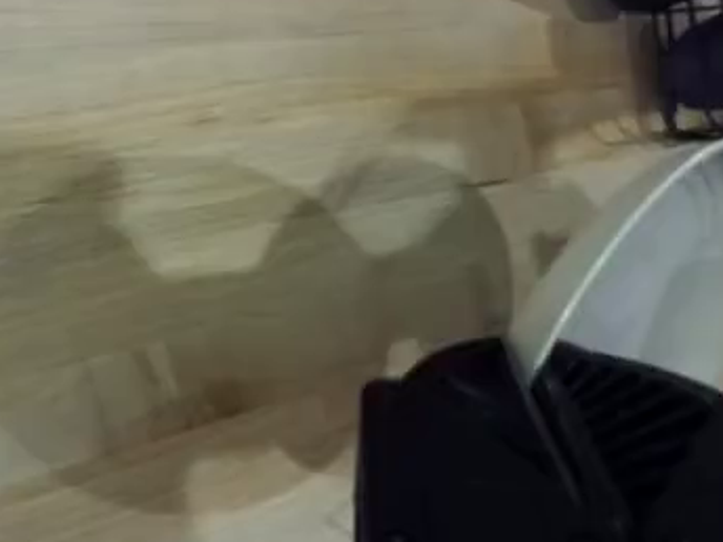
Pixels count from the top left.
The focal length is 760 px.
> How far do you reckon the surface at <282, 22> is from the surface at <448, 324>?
Looks like 7.5 inches.
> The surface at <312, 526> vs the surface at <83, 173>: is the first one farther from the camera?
yes
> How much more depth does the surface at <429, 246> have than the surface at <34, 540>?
That's about 4.1 inches.
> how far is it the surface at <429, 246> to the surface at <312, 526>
My estimate is 6.6 inches.
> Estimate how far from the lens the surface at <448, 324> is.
I'd estimate 17.5 inches.
